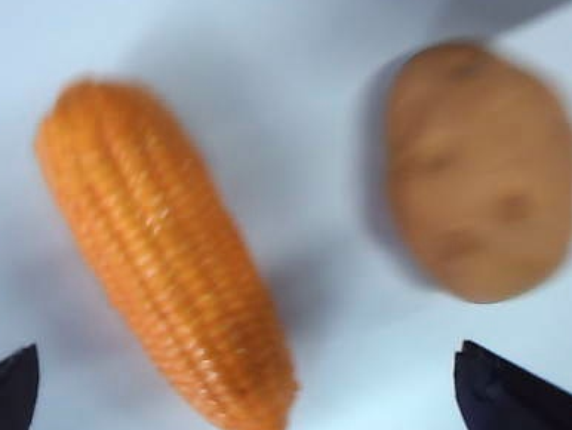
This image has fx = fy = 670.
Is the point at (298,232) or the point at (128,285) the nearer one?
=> the point at (128,285)
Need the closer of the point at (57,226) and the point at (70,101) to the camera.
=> the point at (70,101)
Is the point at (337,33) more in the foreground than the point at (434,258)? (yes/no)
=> no
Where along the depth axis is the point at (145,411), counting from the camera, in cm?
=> 25.6 centimeters
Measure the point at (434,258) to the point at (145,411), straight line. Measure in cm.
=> 12.3 centimeters
